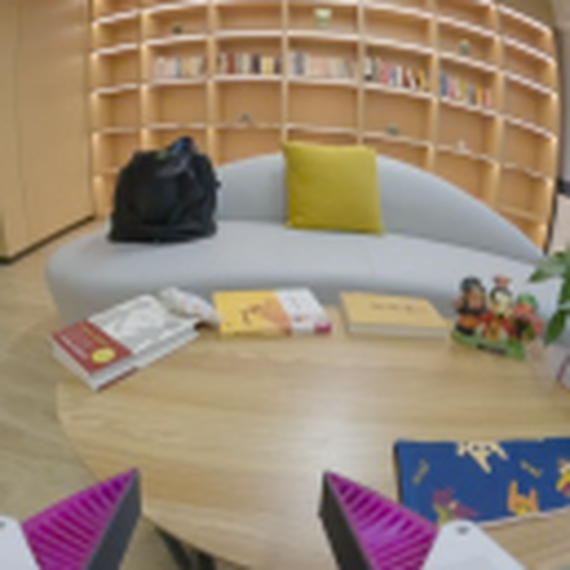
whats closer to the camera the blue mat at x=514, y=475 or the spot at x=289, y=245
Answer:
blue mat at x=514, y=475
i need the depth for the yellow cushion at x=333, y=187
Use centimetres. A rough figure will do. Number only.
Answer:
154
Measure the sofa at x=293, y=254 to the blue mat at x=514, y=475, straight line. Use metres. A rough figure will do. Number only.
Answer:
0.97
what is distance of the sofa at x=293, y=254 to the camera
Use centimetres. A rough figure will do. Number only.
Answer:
126
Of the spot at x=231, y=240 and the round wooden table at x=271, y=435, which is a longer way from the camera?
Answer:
spot at x=231, y=240
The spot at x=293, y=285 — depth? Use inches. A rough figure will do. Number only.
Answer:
44
